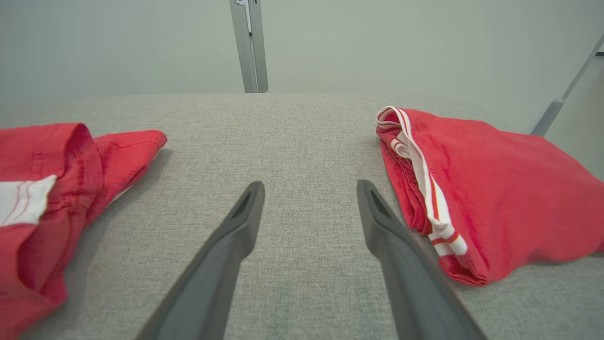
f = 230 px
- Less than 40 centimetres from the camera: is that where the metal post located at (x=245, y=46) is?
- no
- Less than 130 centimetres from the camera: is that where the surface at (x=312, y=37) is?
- yes
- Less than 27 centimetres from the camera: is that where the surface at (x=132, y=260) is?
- yes
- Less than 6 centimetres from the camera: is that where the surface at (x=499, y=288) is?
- no
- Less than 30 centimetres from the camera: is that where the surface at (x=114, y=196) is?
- yes
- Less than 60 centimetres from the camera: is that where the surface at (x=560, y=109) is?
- no
